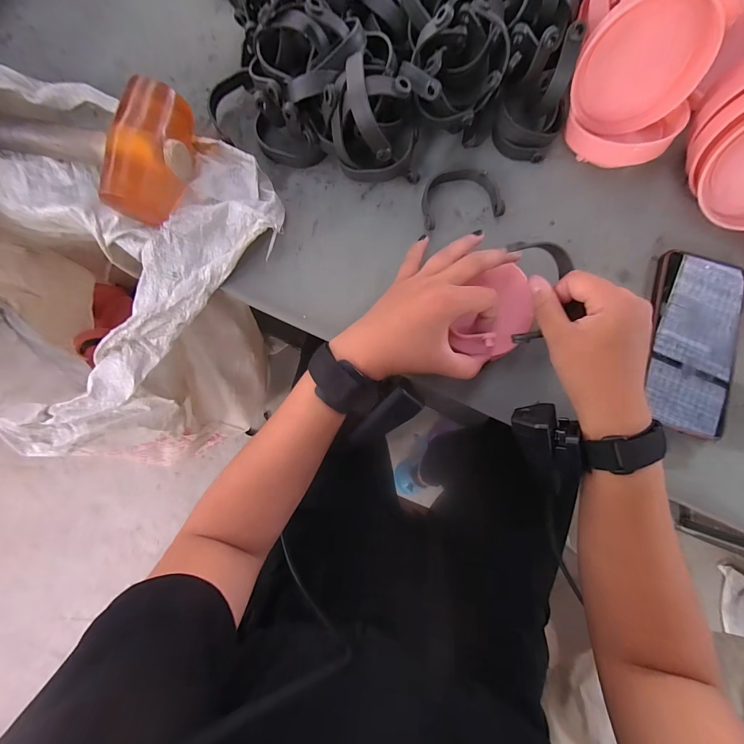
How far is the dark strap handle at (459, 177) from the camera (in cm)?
32.0
